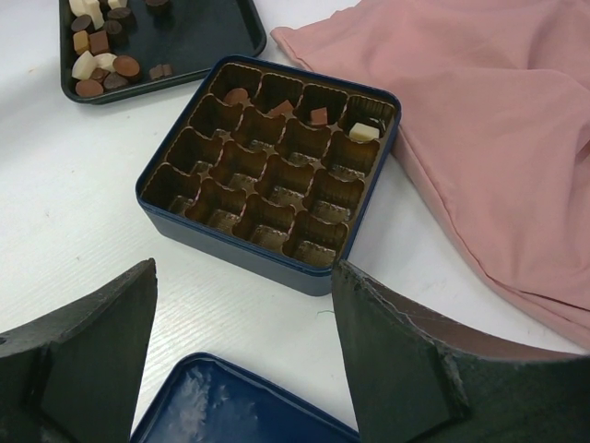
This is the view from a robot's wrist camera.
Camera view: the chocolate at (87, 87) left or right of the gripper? left
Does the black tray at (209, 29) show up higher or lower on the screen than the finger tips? higher
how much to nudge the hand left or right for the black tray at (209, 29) 1.8 inches left
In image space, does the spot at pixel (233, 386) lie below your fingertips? yes
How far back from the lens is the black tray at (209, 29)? 19.6 inches
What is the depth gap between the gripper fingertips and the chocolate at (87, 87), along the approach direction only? 12.7 inches
